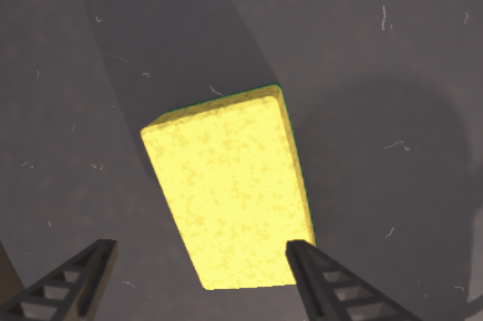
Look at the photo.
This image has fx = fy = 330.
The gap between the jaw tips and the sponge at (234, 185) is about 3.7 cm.
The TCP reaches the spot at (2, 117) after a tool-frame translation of 14.3 cm to the left, 2.6 cm up and 11.2 cm forward.
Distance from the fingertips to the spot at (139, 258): 12.4 cm.
